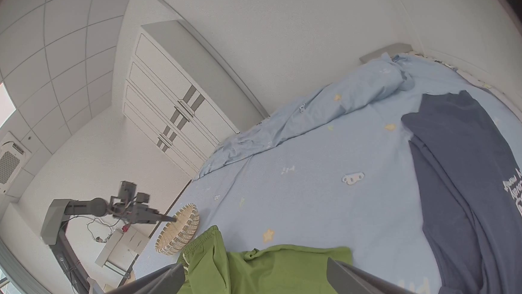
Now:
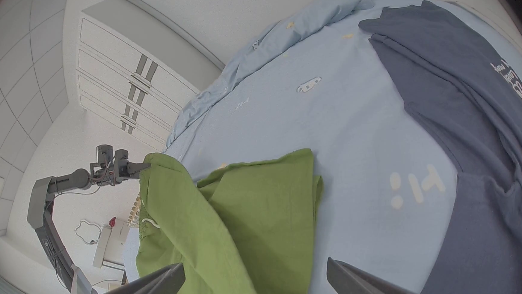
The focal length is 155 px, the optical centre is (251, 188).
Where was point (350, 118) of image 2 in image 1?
[382, 226]
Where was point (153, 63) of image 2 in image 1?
[201, 96]
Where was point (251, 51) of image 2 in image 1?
[297, 113]
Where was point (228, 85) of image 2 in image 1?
[272, 141]
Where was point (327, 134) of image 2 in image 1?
[363, 236]
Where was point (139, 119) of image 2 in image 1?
[176, 141]
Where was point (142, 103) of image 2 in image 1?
[182, 128]
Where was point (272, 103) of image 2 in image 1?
[319, 185]
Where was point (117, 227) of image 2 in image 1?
[129, 234]
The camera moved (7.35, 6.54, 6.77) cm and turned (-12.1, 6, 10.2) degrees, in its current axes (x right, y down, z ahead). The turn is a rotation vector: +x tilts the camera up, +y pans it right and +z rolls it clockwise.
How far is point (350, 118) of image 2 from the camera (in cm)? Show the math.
Same point in image 1: (382, 226)
Lens distortion: too large to triangulate
Depth by eye ≈ 15.9 cm
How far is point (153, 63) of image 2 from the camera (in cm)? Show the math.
Same point in image 1: (201, 96)
Lens distortion: too large to triangulate
Depth by eye ≈ 96.1 cm
